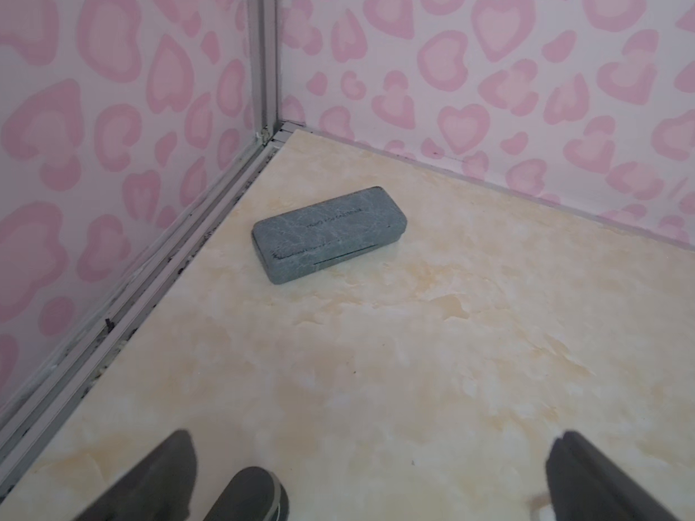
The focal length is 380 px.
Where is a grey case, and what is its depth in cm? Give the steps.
Location: (329, 235)
Edge pixels: (258, 257), (397, 205)
Apparent span = sqrt((397 - 258)**2 + (257 - 205)**2) = 148 px
Physical span ~ 16.2 cm
Depth = focal length * physical span / apparent span = 380 * 16.2 / 148 = 41.6 cm
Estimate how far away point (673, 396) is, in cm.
36.5
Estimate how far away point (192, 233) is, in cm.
45.7
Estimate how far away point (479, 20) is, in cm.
45.8
